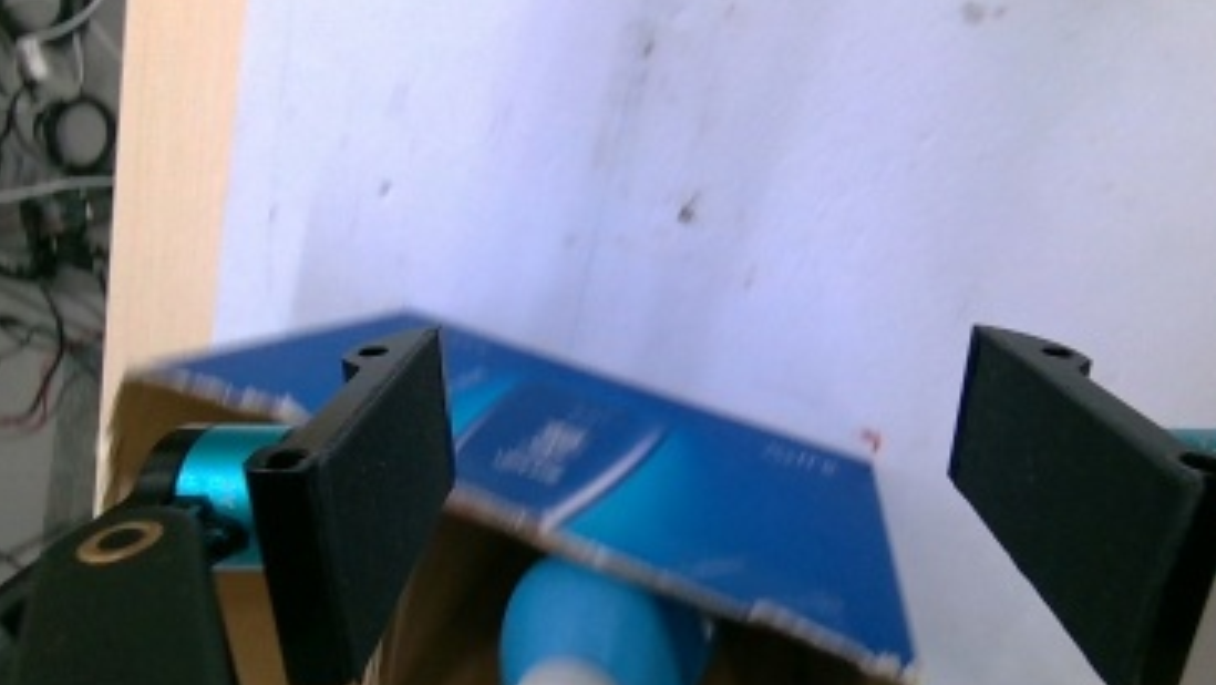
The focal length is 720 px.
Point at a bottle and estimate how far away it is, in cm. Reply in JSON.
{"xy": [603, 646], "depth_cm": 19.2}
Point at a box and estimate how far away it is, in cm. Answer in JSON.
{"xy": [619, 480], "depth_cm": 24.0}
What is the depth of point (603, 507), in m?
0.219
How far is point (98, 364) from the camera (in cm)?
126.7
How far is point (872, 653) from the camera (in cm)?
18.1
